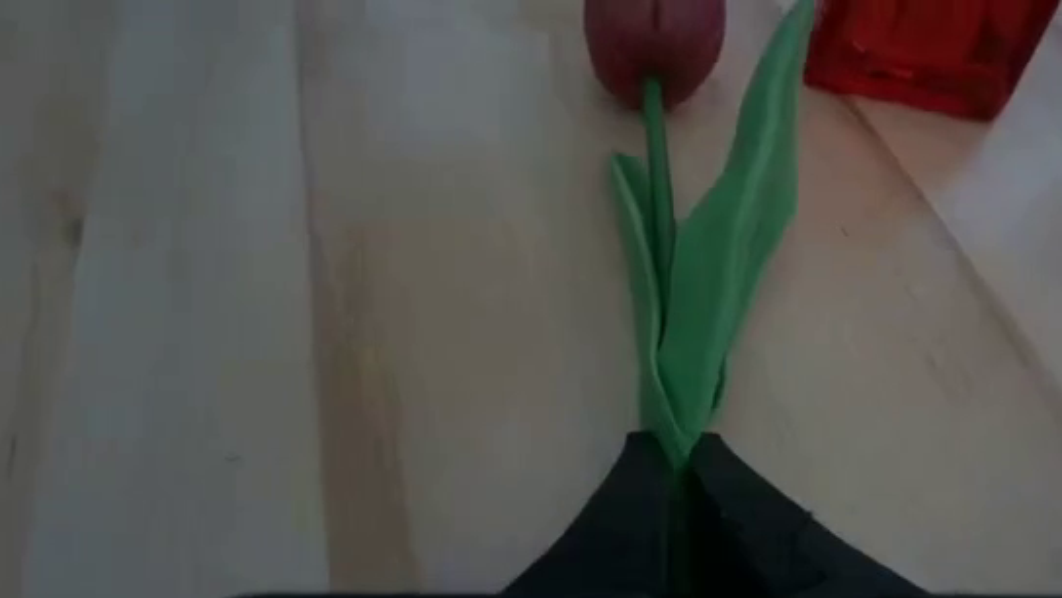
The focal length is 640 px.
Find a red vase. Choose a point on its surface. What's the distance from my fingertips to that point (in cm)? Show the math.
Where the fingertips would meet: at (678, 463), depth ~ 10.9 cm
Red vase: at (924, 42), depth ~ 14.9 cm
Ahead = object depth - fingertip depth = 14.9 - 10.9 = 4.0 cm
Right of the fingertips ~ 6.2 cm
Down from the fingertips ~ -9.3 cm
Total distance = sqrt(ahead**2 + right**2 + down**2) = sqrt(4.0**2 + 6.2**2 + (-9.3)**2) = 11.9 cm
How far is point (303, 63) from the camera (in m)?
0.14
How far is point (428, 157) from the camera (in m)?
0.13
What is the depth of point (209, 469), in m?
0.10
